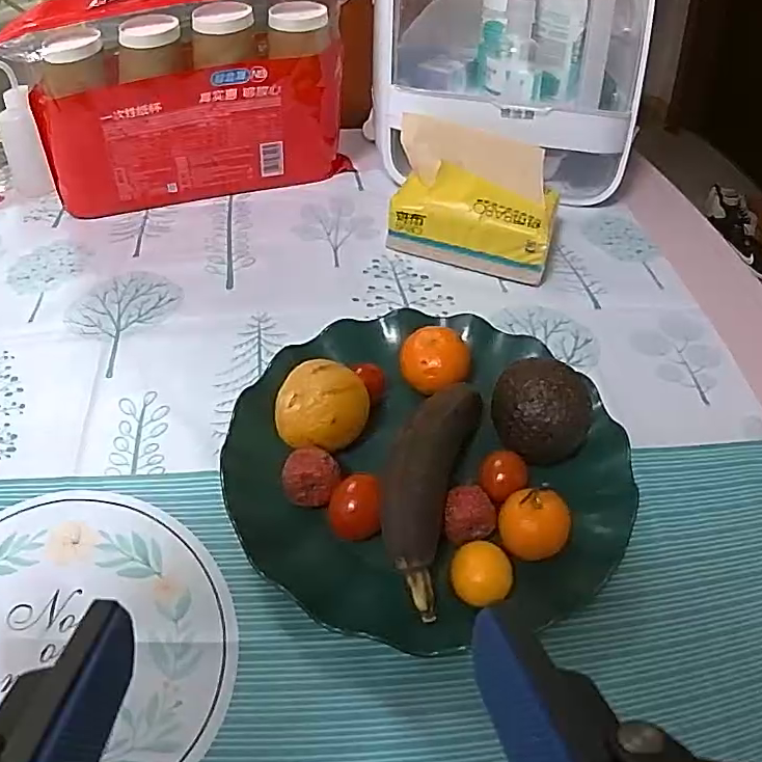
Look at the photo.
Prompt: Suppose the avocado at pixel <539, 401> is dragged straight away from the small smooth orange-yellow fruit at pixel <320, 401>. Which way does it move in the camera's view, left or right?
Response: right

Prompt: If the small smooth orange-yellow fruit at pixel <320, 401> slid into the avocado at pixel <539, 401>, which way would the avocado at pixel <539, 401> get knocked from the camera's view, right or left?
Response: right

